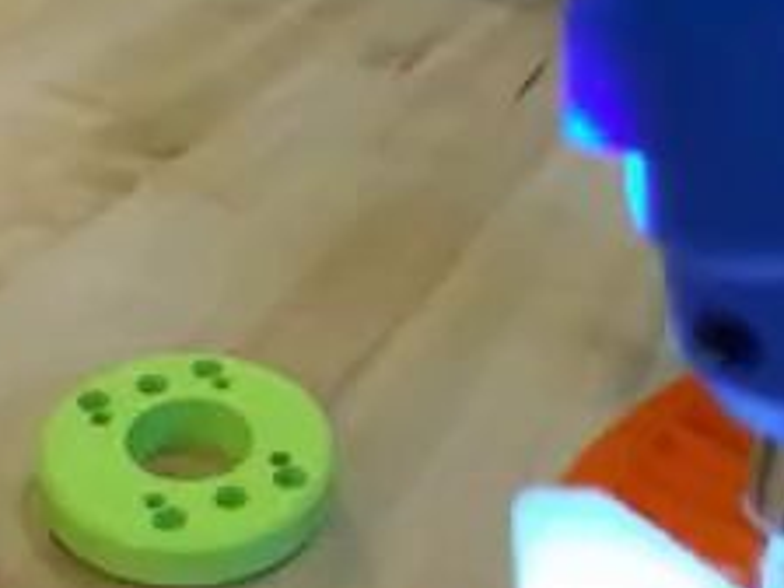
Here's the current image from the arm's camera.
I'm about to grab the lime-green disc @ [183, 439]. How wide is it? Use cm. About 8.4 centimeters
